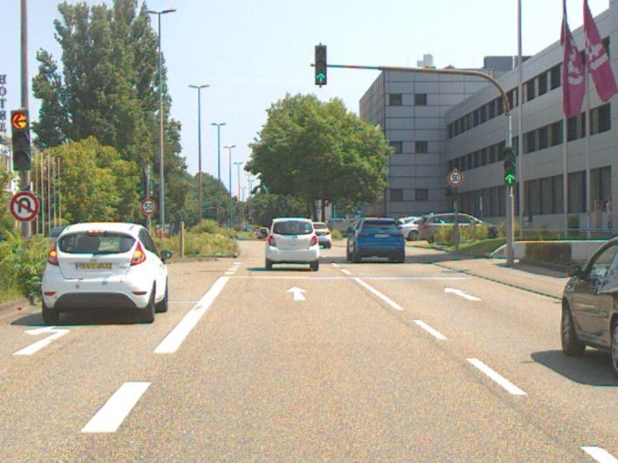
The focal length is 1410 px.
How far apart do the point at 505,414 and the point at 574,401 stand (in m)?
1.11

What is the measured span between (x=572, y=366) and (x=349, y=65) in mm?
28583

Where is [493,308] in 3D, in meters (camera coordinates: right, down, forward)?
(3.17, 1.27, 24.26)

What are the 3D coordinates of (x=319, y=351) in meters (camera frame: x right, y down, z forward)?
(0.12, 1.32, 16.25)

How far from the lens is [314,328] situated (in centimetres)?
1977

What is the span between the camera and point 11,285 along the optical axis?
24.7 meters

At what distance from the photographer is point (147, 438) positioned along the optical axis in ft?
32.6

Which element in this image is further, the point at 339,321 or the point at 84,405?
the point at 339,321

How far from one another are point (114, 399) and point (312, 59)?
102ft

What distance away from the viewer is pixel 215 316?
865 inches

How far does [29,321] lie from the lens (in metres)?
21.3

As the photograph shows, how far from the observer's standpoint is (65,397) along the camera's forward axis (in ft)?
40.2

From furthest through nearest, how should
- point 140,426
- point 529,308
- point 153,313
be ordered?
1. point 529,308
2. point 153,313
3. point 140,426

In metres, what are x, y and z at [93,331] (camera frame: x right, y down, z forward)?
(-2.92, 1.29, 19.23)

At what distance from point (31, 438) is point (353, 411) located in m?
2.65

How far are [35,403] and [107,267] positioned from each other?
9.14 metres

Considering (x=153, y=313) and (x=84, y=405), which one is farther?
(x=153, y=313)

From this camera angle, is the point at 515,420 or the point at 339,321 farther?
the point at 339,321

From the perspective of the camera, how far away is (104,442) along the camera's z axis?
9.74 m

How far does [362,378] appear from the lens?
13.6 m

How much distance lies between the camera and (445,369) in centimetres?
1436

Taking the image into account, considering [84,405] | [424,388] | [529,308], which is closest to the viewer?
[84,405]

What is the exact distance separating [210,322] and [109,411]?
9456mm
